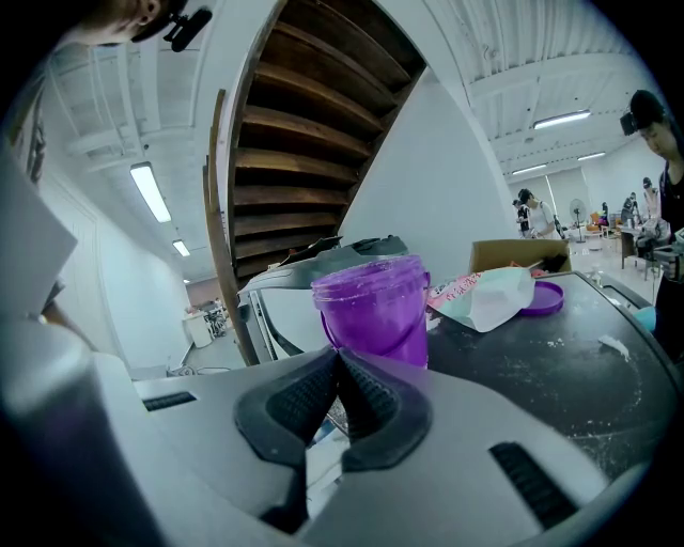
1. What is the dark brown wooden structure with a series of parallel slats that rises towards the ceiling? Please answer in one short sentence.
It is a wooden staircase seen from below.
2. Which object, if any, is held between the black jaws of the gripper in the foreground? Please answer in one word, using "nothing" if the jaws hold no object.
Nothing
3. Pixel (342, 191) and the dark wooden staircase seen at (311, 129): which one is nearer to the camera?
the dark wooden staircase seen at (311, 129)
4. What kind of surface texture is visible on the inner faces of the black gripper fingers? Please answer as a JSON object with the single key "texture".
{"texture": "ridged"}
